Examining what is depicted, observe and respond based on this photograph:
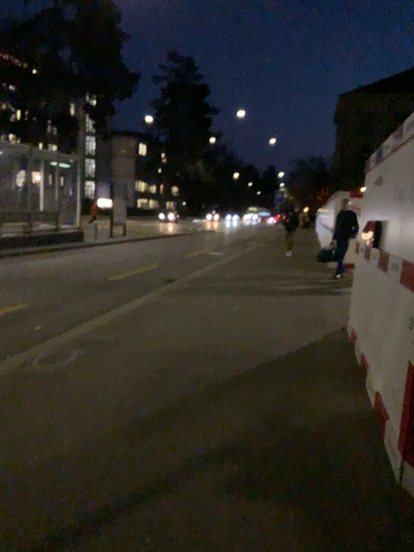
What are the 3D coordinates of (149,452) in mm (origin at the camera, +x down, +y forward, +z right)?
(1029, 2609, -323)

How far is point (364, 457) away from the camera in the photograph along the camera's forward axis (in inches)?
107

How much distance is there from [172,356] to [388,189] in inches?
95.8

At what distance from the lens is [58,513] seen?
2.06m

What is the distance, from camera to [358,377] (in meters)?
4.05

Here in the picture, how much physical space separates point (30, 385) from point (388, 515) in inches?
101

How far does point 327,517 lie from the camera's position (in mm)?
2141

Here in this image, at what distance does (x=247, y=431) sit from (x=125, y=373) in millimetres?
1336

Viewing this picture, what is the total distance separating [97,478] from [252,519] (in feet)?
2.61

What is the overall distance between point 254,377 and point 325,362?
90 centimetres

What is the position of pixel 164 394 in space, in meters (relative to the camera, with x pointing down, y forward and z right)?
(0.93, 3.46, -0.32)

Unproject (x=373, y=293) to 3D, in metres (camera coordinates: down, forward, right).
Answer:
(0.20, 3.90, 1.40)

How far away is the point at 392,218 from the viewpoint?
3820 mm

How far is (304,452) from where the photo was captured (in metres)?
2.71

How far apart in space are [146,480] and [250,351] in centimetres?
245

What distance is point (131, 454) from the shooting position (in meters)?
2.58

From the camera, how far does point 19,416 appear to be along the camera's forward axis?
3.00 metres

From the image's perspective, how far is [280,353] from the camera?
4.62 metres
